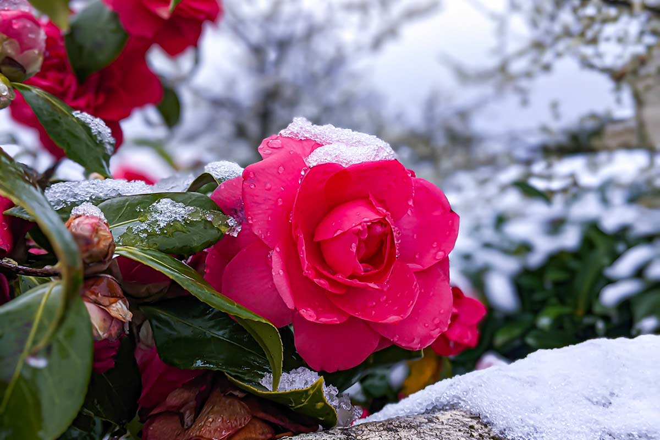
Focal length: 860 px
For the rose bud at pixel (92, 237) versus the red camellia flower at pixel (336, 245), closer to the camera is the rose bud.
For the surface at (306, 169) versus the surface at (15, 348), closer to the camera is the surface at (15, 348).
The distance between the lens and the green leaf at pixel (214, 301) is 28.2 cm.
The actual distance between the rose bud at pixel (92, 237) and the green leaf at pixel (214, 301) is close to 4.5 cm.
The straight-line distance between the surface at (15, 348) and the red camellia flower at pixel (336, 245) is 11.8 cm.
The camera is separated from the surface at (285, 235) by 31.6 cm.
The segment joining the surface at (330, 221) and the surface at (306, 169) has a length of 2.2 cm.
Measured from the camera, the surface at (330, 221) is 32.0 cm away.
